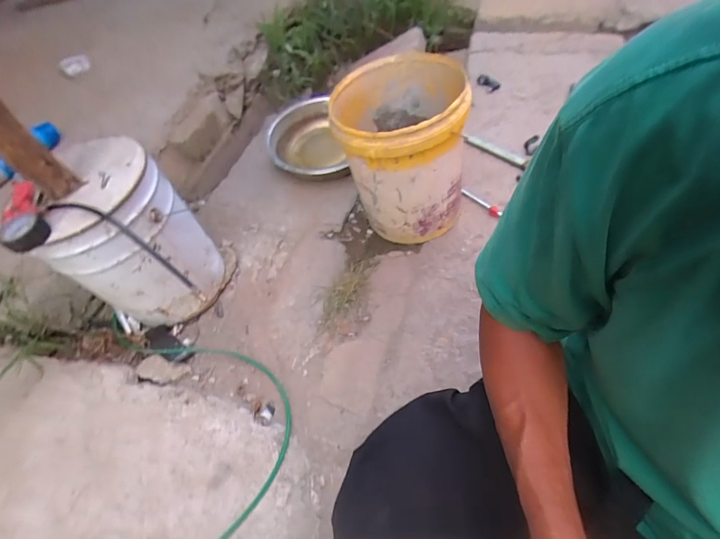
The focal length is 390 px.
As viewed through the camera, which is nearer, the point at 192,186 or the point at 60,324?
the point at 60,324

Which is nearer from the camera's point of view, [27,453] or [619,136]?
[619,136]

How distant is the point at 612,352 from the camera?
292mm

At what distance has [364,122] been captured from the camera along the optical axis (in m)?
1.055

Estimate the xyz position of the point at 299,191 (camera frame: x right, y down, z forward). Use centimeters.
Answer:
(-18.5, -23.9, 119.2)

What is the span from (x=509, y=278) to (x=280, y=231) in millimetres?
904

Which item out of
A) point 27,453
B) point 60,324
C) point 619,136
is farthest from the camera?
point 60,324

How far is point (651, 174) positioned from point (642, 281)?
0.067m

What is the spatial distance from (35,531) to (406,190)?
0.944m

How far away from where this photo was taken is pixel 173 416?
777mm

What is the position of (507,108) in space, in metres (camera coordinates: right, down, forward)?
(0.509, -0.555, 1.344)

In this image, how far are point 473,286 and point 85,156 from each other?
0.894 metres

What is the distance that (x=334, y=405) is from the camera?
2.715 feet

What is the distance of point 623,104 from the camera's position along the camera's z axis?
20.6 centimetres

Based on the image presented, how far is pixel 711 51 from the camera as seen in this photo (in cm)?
17.6

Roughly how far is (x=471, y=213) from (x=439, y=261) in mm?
178

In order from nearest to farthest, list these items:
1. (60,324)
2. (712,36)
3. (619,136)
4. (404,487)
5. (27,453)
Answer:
1. (712,36)
2. (619,136)
3. (404,487)
4. (27,453)
5. (60,324)

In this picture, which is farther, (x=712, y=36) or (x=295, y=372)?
(x=295, y=372)

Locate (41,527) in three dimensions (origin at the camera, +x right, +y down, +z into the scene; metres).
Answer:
(-0.544, 0.441, 0.669)

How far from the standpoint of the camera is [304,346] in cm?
92.1

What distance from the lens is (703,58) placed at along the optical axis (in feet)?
0.583

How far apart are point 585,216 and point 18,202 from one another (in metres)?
0.948

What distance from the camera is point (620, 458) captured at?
35.7cm
